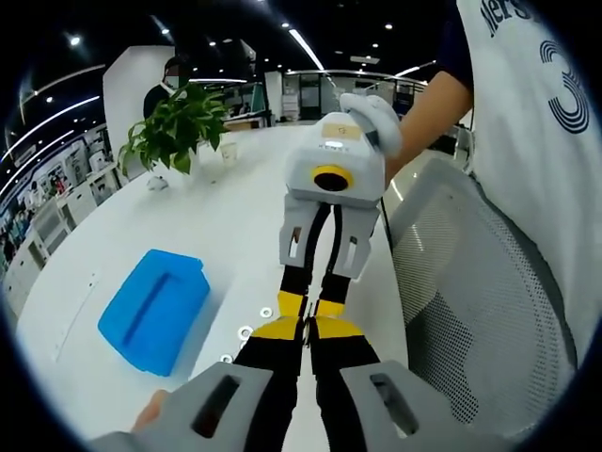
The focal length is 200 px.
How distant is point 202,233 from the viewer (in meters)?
0.36

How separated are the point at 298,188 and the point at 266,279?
16.9 cm

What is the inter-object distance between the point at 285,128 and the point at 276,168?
3.167 ft

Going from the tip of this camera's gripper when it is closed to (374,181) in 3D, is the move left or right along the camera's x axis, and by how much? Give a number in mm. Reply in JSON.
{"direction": "right", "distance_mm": 43}

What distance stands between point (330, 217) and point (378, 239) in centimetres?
10.5

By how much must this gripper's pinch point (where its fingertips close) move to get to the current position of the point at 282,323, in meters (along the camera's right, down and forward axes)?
(-0.015, -0.006, -0.017)

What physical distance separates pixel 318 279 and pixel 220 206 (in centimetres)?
30.9

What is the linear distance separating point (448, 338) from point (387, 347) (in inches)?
3.56

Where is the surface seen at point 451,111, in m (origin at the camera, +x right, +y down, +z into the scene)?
(0.203, -0.157, 0.181)

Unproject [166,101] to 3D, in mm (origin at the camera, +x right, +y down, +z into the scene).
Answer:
(-447, -405, 431)

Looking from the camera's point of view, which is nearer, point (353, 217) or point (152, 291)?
point (353, 217)

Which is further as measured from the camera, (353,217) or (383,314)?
(383,314)

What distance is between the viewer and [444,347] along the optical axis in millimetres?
167

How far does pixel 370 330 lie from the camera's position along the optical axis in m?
0.20

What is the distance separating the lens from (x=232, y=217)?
0.41 metres

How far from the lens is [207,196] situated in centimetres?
49.9

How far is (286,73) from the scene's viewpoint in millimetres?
4822

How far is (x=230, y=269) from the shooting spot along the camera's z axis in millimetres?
286

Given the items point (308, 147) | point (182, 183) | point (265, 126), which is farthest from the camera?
point (265, 126)

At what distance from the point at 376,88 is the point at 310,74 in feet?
6.77

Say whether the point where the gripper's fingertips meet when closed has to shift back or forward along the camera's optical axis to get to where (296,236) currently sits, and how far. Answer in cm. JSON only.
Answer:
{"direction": "forward", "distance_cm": 5.1}

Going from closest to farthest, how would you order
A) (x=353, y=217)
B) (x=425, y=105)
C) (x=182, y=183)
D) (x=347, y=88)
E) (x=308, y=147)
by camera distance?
(x=308, y=147)
(x=353, y=217)
(x=425, y=105)
(x=182, y=183)
(x=347, y=88)

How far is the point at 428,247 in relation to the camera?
0.851ft

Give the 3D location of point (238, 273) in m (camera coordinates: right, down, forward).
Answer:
(-0.099, 0.072, 0.281)

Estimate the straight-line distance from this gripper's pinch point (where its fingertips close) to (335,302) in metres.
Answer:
0.04

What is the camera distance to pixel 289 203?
0.17 m

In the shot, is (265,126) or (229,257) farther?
(265,126)
